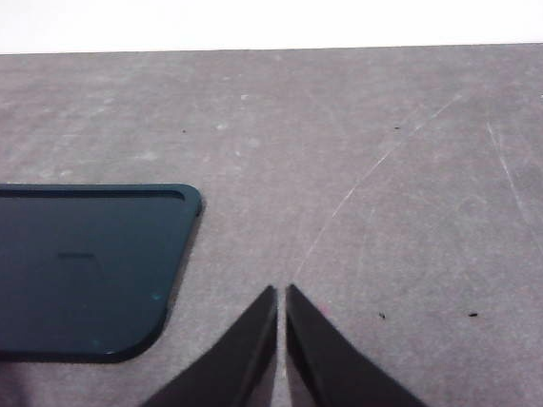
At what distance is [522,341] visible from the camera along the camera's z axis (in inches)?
9.27

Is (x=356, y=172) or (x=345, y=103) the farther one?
(x=345, y=103)

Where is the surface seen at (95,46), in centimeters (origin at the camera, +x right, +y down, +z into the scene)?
(-27.6, -24.8, 68.2)

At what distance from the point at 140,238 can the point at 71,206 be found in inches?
2.86

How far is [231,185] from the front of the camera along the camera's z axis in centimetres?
37.0

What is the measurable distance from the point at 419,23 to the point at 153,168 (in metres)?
0.47

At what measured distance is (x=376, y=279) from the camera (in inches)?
10.90

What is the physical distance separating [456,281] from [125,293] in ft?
0.68

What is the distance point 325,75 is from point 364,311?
1.311 ft

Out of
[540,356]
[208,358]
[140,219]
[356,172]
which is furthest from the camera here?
[356,172]

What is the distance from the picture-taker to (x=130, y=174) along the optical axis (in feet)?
1.27

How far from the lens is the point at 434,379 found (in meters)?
0.22

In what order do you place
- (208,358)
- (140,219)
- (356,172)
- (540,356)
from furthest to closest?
(356,172) → (140,219) → (540,356) → (208,358)

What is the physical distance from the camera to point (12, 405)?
0.717 ft

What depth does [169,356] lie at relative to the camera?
0.780ft

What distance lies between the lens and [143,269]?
28.5cm

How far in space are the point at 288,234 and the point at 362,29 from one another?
1.486ft

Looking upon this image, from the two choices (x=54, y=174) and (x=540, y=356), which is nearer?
(x=540, y=356)

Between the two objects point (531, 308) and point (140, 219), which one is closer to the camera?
point (531, 308)

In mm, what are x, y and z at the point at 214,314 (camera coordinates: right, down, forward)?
(-34, 66, 259)

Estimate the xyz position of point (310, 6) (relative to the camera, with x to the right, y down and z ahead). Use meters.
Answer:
(0.057, -0.291, 0.629)

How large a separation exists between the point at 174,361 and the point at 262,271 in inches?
3.12

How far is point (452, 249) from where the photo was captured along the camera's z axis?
29.5 centimetres
